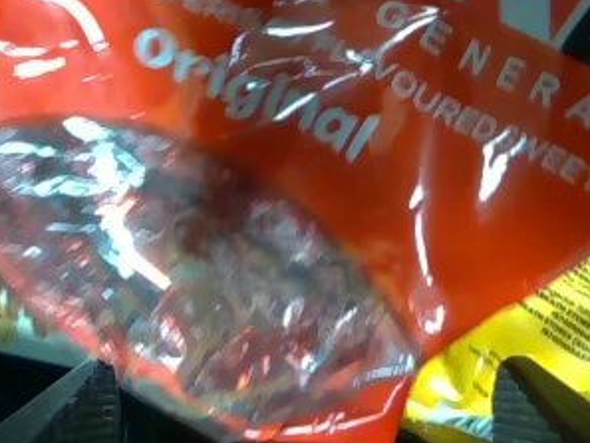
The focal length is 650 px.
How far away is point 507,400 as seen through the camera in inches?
3.63

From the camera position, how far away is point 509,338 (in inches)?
5.38

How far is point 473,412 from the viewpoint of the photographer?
0.152 m

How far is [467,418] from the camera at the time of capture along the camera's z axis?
0.154 m

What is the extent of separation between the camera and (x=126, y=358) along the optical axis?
0.120m

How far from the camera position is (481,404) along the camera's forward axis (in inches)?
5.90

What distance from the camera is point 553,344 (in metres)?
0.134

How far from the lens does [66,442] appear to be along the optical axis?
0.079 m

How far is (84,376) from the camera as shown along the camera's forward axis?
0.284ft
